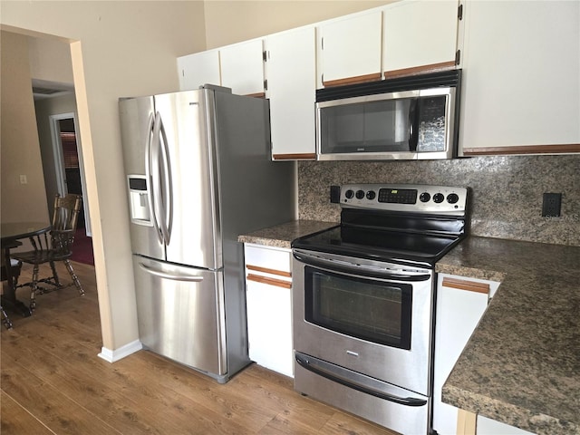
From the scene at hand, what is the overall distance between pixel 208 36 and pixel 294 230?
1.88 m

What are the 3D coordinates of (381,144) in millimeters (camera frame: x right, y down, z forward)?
(471, -378, 2021)

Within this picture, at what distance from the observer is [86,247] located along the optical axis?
595 centimetres

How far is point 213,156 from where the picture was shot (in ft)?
7.20

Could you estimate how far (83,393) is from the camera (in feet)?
7.64

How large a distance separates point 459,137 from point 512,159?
1.22 ft

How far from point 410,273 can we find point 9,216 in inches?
206

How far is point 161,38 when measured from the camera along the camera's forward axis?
286 cm

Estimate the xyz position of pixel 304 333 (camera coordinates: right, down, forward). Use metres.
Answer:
(0.08, 0.64, 2.18)

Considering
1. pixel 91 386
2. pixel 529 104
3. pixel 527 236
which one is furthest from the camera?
pixel 91 386

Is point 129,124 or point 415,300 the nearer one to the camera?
point 415,300

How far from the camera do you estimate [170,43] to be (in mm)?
2926

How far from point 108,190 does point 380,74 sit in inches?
72.3

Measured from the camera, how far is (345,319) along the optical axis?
2018mm

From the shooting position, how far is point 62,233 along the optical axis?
3.87m

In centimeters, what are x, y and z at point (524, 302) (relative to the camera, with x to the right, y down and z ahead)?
(71, 26, 118)

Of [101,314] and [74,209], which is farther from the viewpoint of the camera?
[74,209]

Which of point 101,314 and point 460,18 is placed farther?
point 101,314

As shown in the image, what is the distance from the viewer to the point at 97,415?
84.0 inches

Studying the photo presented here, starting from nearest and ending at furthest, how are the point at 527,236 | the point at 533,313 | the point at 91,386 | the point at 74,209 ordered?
1. the point at 533,313
2. the point at 527,236
3. the point at 91,386
4. the point at 74,209

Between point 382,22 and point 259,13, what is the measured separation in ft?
4.17

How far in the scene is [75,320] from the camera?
339 centimetres

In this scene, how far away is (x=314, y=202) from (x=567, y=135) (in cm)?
154
